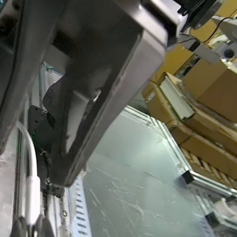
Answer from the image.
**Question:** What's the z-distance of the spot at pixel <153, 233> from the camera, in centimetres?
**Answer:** That's 55.6 cm.

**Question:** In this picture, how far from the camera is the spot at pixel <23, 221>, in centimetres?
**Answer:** Estimated at 8.7 cm.

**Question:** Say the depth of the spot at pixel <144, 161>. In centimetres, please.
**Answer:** Close to 74.9 cm.

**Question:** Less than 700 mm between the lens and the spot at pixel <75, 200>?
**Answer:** yes

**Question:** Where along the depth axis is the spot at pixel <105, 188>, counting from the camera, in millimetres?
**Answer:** 543 mm from the camera.

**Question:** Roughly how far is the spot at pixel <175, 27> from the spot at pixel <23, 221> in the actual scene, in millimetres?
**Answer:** About 123 mm apart.

